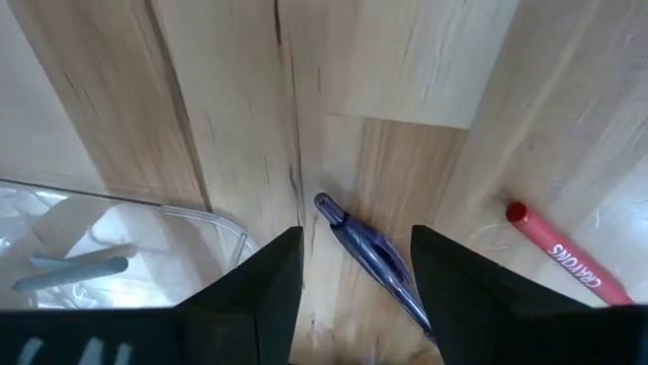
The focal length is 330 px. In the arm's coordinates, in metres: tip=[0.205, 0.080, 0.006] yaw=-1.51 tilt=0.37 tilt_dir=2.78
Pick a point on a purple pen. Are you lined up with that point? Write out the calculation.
Purple pen: at (374, 257)
Where the gripper would land: (366, 201)
Offset right in the image ≈ 0.006 m
Offset up in the image ≈ -0.021 m
Image right, in the arm's axes = (cos(yaw), sin(yaw)) = (cos(-1.51), sin(-1.51)) = (0.061, -0.998)
Image up, in the arm's axes = (-sin(yaw), cos(yaw)) = (0.998, 0.061)
Move = offset right × image right + offset up × image up = 0.006 × (0.061, -0.998) + (-0.021) × (0.998, 0.061) = (-0.021, -0.007) m
Goal = tip + move = (0.205, 0.080) + (-0.021, -0.007) = (0.184, 0.073) m
Distance to move = √((-0.021)² + (-0.007)²) = 0.022 m
Lined up (within 0.02 m)? 0.022 ≥ 0.02, so no
